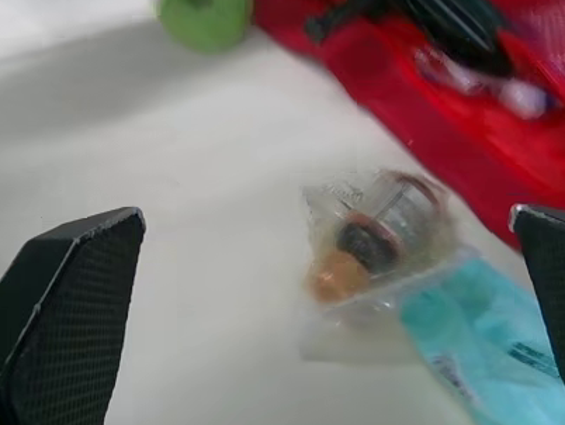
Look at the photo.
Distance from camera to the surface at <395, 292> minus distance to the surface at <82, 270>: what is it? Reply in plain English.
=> Around 0.139 m deeper.
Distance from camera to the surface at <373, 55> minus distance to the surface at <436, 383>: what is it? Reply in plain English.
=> Around 0.113 m deeper.
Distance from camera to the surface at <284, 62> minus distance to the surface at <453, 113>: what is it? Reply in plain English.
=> Around 0.043 m deeper.
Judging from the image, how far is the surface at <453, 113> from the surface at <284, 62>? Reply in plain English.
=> Somewhere around 0.104 m.
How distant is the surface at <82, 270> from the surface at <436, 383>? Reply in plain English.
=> About 0.153 m.
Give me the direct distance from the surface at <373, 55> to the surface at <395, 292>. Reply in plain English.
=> Estimated: 0.151 m.
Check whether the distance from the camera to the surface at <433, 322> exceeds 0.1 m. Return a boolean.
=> true
